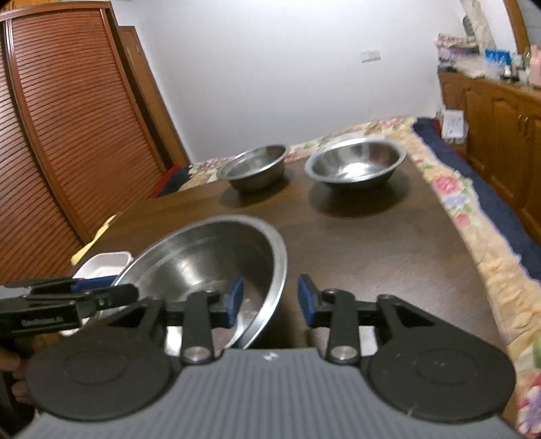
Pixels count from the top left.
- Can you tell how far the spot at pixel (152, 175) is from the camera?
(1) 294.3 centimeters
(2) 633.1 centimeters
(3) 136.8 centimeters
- 3
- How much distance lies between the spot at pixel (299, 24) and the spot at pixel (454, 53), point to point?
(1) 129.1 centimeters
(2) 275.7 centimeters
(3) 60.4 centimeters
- 1
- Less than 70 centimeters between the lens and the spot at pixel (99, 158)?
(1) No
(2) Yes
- 1
